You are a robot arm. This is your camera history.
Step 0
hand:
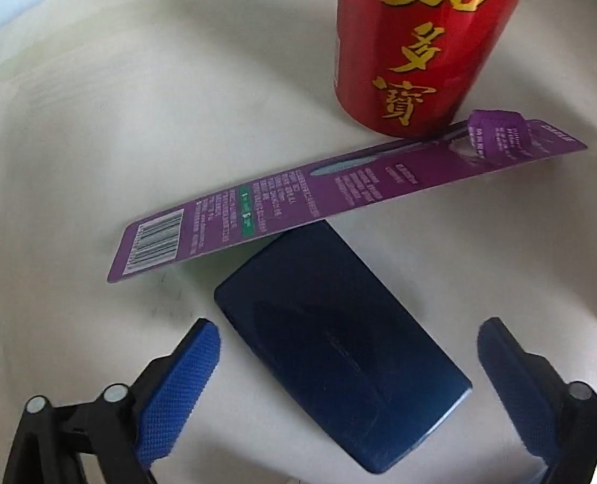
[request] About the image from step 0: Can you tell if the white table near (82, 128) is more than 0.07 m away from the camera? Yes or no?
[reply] Yes
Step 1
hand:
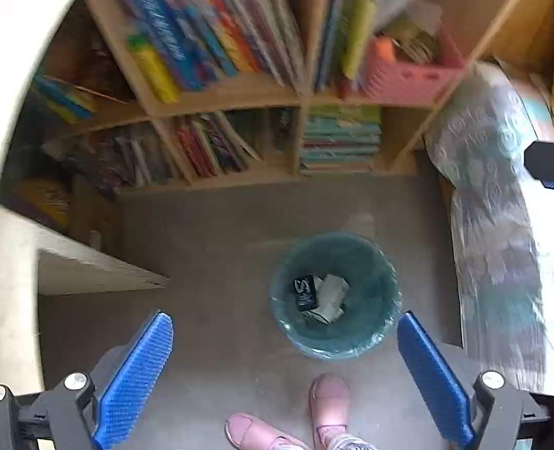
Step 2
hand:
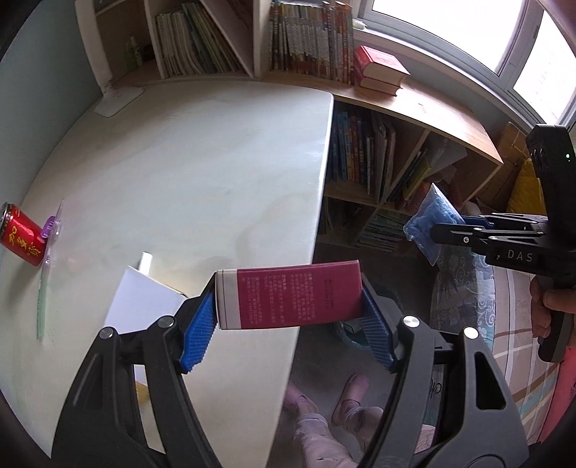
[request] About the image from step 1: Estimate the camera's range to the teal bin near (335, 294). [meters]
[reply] 0.766
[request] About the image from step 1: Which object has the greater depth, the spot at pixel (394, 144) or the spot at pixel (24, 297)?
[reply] spot at pixel (394, 144)
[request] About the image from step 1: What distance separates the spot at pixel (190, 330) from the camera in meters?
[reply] 0.820
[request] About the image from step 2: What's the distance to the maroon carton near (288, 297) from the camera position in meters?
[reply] 0.094
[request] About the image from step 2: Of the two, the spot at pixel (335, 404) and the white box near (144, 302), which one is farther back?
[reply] spot at pixel (335, 404)
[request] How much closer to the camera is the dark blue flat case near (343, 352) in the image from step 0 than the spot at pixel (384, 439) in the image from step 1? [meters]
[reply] 0.626
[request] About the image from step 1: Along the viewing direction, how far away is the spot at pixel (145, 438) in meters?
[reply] 0.717
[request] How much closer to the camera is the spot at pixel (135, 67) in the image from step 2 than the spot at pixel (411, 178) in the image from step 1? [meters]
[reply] 0.482
